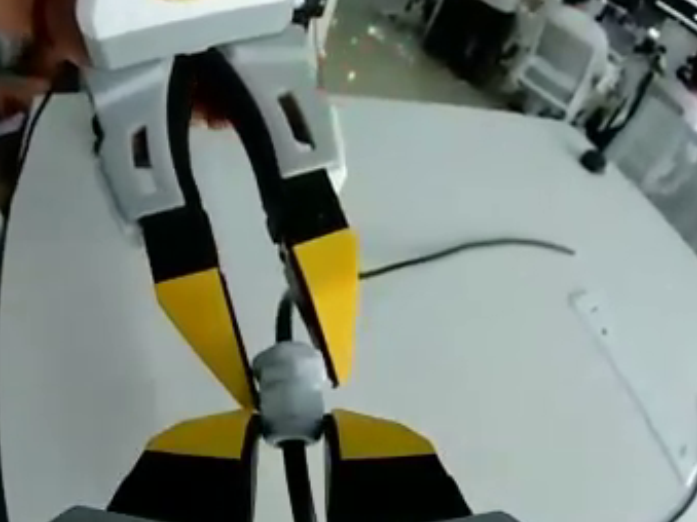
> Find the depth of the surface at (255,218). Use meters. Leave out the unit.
0.414
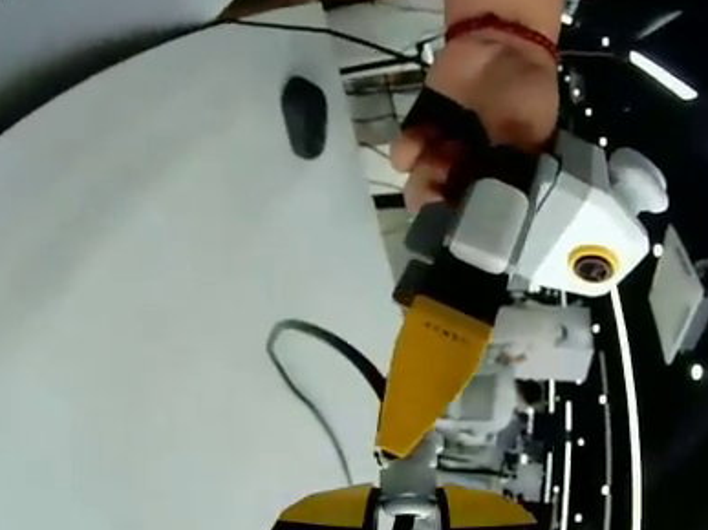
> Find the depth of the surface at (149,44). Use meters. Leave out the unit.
0.253
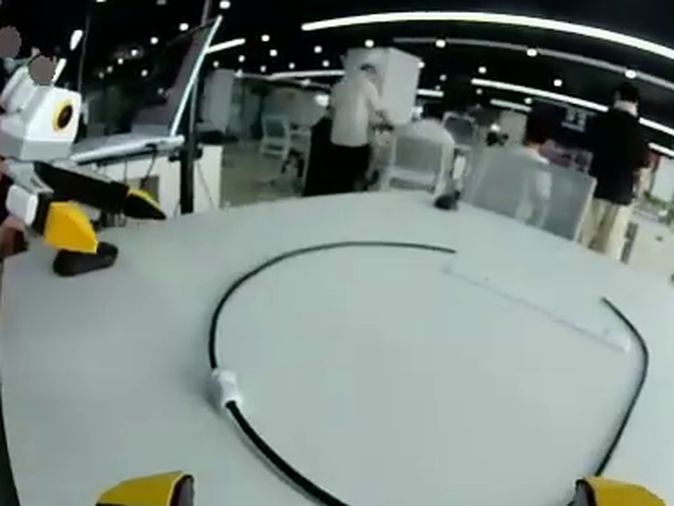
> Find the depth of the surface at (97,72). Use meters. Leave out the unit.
4.318
